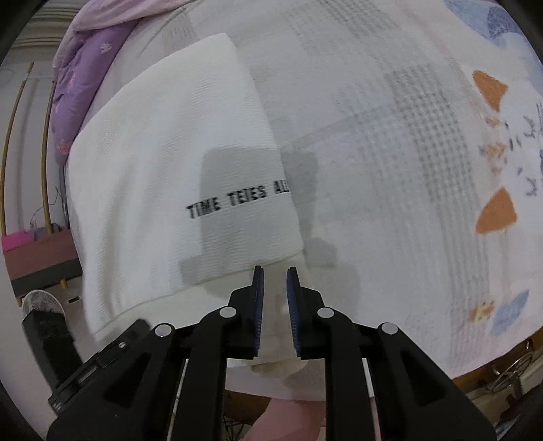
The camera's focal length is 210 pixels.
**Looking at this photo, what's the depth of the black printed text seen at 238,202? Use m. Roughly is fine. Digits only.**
0.14

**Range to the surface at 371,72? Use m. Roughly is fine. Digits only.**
0.13

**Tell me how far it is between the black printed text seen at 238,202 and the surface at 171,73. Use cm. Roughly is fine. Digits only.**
14

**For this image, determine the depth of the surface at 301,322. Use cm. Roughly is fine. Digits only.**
8

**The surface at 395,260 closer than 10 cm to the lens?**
no

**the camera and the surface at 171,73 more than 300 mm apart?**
no

